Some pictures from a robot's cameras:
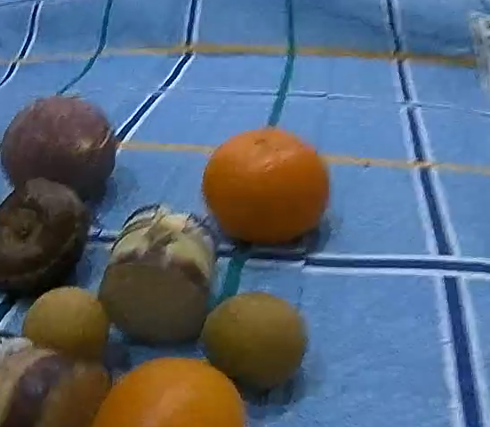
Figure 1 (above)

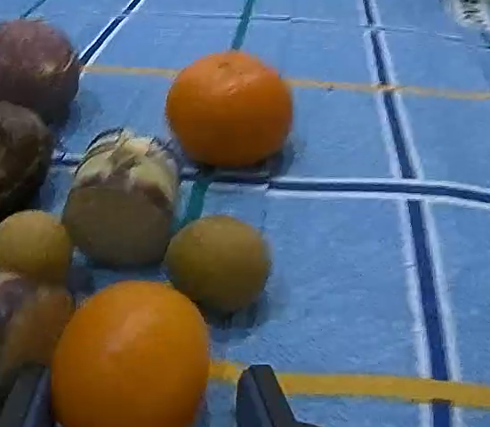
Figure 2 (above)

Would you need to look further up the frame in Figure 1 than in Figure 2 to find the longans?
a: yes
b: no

b

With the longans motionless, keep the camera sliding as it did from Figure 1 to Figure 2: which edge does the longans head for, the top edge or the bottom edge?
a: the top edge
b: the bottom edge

a

